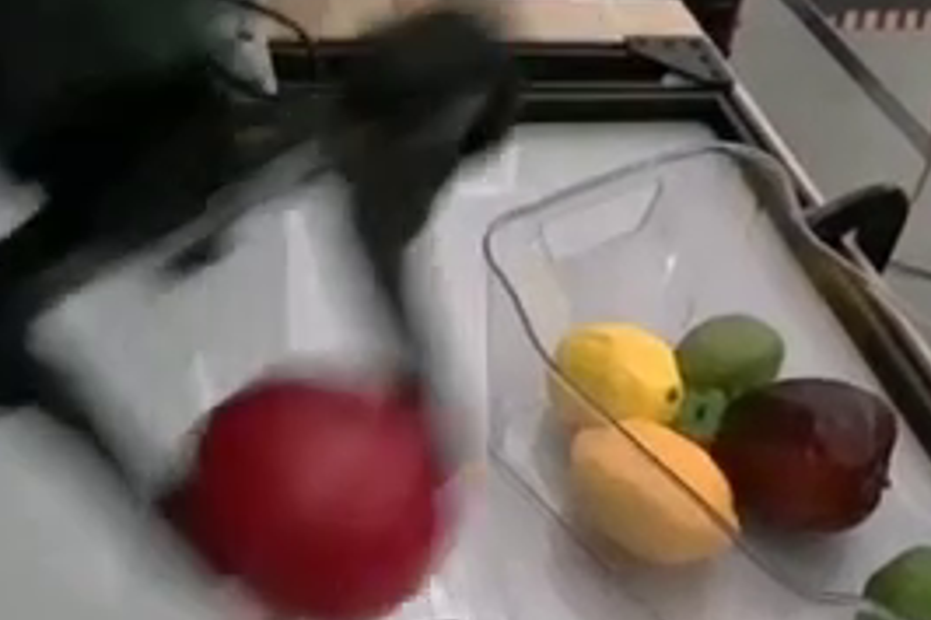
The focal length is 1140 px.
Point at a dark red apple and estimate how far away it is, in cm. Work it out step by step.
Position in the image: (803, 439)
Endpoints: (803, 380), (803, 530)
Apparent span = 530 - 380 = 150 px
Real span ~ 6.7 cm
Depth = focal length * real span / apparent span = 1140 * 6.7 / 150 = 50.9 cm
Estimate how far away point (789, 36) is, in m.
2.972
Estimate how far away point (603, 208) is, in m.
0.675
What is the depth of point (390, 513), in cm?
26.8
